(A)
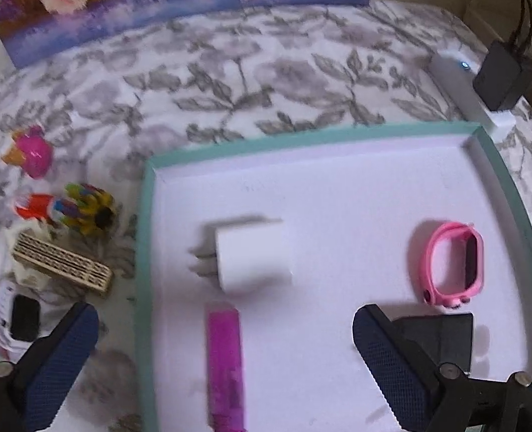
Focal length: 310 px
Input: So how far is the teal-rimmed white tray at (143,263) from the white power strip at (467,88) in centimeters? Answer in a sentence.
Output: I get 33.8 centimeters.
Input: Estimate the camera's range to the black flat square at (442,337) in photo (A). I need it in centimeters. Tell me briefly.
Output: Somewhere near 14.7 centimeters.
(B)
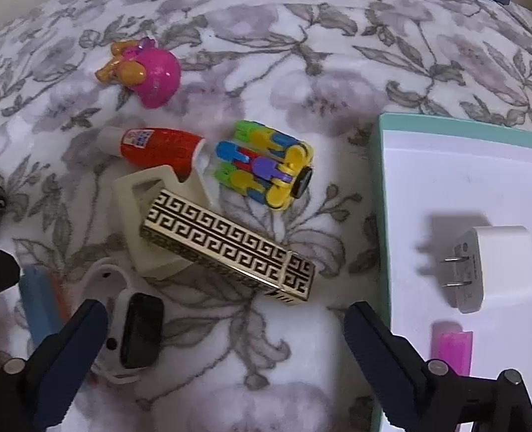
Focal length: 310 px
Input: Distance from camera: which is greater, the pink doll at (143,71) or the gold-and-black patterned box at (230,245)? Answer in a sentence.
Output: The more distant is the pink doll.
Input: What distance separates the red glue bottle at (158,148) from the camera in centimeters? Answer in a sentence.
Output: The camera is 15.9 centimeters from the red glue bottle at (158,148).
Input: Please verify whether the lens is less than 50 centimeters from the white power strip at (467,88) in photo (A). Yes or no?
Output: yes
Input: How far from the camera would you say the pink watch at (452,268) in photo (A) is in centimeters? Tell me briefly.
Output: 19.4 centimeters or so.
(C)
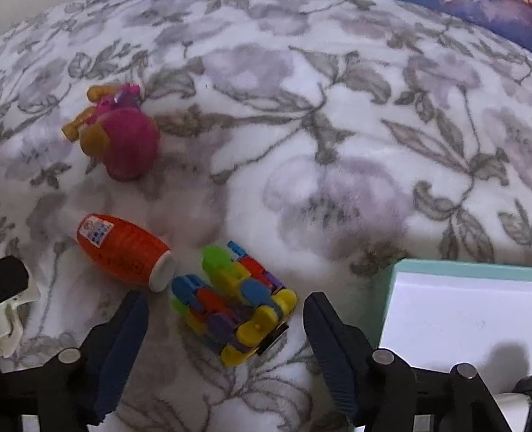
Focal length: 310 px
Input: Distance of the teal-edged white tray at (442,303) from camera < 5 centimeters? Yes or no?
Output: no
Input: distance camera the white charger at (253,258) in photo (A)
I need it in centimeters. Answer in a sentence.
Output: It's roughly 17.6 centimeters from the lens.
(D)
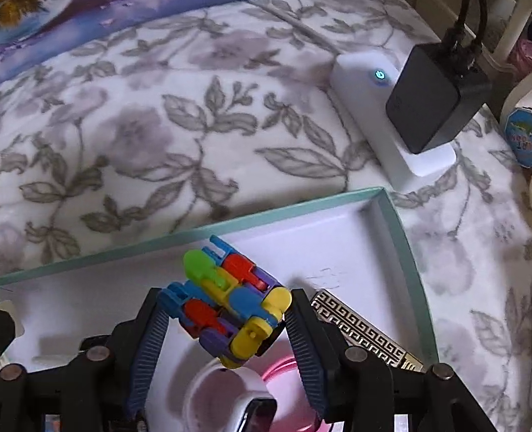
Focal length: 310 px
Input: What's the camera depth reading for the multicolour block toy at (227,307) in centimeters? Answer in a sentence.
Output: It's roughly 9.9 centimeters from the lens.
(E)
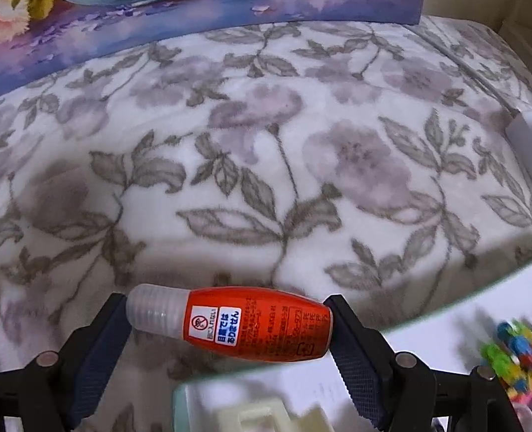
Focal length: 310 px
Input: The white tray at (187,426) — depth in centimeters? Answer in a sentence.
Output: I'd say 11.4 centimeters.
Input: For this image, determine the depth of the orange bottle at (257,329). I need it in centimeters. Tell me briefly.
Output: 9.9 centimeters, roughly.
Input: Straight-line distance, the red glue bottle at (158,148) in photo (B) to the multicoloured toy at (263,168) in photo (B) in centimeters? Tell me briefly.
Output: Somewhere around 6.4 centimeters.
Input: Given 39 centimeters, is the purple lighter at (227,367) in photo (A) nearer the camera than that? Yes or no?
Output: yes
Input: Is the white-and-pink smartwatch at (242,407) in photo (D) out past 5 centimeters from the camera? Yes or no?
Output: yes
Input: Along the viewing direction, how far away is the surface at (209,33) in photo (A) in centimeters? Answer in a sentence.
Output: I'd say 32.9 centimeters.
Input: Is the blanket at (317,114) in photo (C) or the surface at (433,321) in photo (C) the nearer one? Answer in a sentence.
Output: It looks like the surface at (433,321) in photo (C) is nearer.
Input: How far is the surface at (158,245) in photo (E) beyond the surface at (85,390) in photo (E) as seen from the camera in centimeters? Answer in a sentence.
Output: My estimate is 10.3 centimeters.
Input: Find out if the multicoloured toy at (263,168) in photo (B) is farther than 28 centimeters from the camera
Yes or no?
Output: no
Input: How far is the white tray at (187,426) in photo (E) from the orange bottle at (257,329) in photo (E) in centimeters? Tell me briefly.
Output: Estimated: 6.9 centimeters.
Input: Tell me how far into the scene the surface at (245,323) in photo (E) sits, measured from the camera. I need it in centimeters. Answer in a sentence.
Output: That's 9.9 centimeters.
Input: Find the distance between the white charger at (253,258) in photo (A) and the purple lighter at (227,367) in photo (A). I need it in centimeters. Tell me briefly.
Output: Roughly 6.8 centimeters.
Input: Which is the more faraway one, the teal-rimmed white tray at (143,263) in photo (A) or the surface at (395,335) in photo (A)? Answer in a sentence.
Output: The farther one is the teal-rimmed white tray at (143,263) in photo (A).
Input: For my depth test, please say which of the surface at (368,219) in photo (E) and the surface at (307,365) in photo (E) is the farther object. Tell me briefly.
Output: The surface at (368,219) in photo (E).
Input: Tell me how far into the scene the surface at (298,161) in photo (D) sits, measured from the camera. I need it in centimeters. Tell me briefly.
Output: Close to 21.4 centimeters.
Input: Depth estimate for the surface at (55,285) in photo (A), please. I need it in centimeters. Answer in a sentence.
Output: The surface at (55,285) in photo (A) sits about 19.7 centimeters away.
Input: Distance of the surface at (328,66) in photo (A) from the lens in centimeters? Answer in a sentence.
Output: The surface at (328,66) in photo (A) sits about 29.1 centimeters away.
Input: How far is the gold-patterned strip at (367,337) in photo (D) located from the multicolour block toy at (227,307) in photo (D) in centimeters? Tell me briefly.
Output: 9.4 centimeters
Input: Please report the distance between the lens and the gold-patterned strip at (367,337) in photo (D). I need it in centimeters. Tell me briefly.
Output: 15.2 centimeters or so.
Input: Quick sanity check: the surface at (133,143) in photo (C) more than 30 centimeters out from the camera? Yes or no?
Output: no
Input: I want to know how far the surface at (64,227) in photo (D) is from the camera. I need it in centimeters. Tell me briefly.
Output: Approximately 19.7 centimeters.
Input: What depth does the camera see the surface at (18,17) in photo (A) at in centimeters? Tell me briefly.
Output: 27.8 centimeters.
